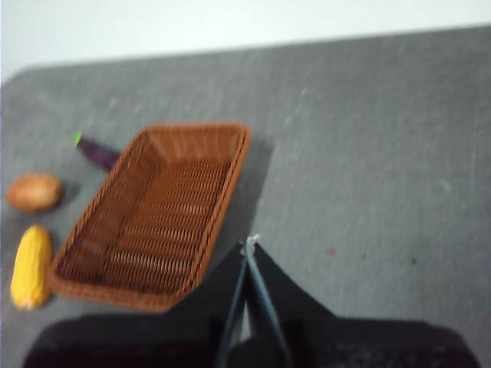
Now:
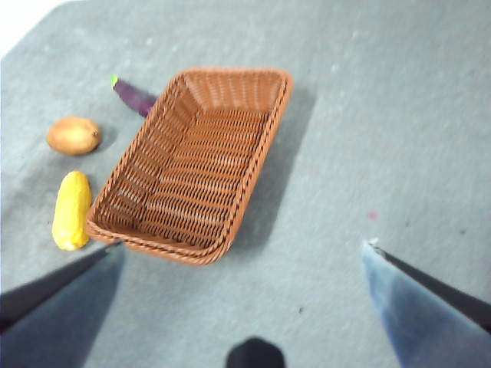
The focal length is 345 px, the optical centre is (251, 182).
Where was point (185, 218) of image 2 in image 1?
[151, 266]
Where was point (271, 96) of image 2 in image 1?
[231, 147]
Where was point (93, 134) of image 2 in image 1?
[55, 190]
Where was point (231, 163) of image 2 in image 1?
[196, 210]
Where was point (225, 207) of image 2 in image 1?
[192, 252]
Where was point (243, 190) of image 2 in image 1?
[209, 234]
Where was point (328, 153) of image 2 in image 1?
[288, 197]
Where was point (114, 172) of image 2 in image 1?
[77, 226]
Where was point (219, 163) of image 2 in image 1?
[184, 211]
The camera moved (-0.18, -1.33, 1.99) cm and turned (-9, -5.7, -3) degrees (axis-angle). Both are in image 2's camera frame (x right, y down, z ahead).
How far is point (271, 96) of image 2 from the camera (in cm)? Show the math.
Match in image 1: (231, 147)
Lens distortion: small
Without the rotation = (231, 147) rotated by (9, 5.7, 3) degrees = (269, 91)
Shift in y = 91 - 96 = -5 px, too small to triangulate
Depth by eye ~ 48.2 cm
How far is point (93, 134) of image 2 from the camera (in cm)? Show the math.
Match in image 1: (55, 190)
Lens distortion: small
Without the rotation = (55, 190) rotated by (9, 5.7, 3) degrees = (98, 127)
Shift in y = 127 - 134 = -7 px, too small to triangulate
Depth by eye ~ 54.3 cm
